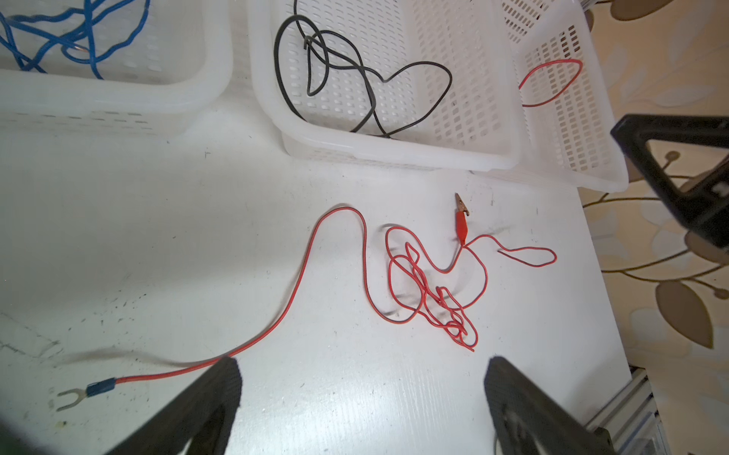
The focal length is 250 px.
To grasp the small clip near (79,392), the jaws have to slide left.
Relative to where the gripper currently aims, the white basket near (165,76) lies 16.7 cm to the left and 9.8 cm up.
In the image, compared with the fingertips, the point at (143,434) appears lower.
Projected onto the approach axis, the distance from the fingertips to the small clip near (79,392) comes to 4.2 cm.
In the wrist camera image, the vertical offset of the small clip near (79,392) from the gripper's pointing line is 7.5 cm down.
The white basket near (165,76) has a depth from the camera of 21.7 cm.
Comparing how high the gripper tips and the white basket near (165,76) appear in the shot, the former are lower.
